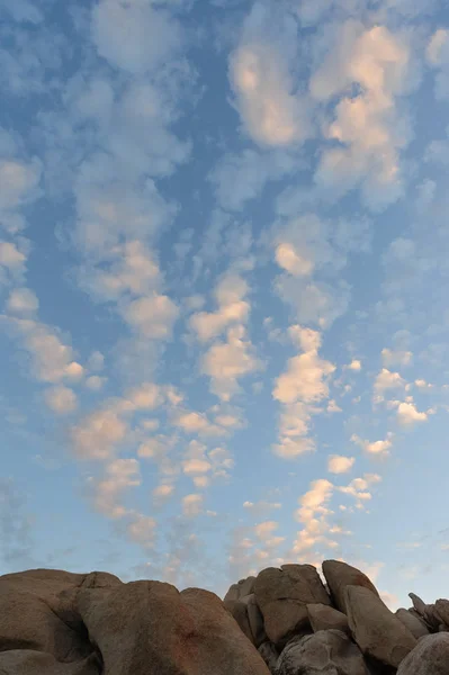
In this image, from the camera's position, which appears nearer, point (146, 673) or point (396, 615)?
point (146, 673)

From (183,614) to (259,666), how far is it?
280 centimetres

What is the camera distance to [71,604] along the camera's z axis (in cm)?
2083

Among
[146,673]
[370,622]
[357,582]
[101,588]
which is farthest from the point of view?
[357,582]

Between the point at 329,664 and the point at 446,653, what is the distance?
816 cm

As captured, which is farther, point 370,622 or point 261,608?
point 261,608

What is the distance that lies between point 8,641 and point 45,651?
1323mm

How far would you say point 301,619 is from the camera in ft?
93.2

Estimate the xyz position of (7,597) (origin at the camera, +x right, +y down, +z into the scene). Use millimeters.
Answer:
(-8014, 9613, 20328)

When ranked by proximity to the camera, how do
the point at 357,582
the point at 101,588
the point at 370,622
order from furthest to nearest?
the point at 357,582
the point at 370,622
the point at 101,588

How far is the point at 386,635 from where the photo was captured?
2336cm

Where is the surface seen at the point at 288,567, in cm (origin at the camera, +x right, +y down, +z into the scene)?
(370, 1329, 3181)

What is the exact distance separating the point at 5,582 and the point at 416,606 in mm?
21274

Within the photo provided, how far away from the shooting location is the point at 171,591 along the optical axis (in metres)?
19.0

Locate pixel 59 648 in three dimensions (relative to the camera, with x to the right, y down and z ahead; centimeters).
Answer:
(-574, 1080, 1912)

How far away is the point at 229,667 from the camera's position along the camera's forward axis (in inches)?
667

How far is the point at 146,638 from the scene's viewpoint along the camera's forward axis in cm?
1658

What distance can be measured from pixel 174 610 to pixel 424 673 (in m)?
7.87

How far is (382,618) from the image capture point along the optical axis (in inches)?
947

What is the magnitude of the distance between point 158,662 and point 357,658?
1127cm

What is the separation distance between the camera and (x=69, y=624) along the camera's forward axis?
2022 cm

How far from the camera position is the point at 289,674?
23609 millimetres

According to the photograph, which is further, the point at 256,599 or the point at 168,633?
the point at 256,599
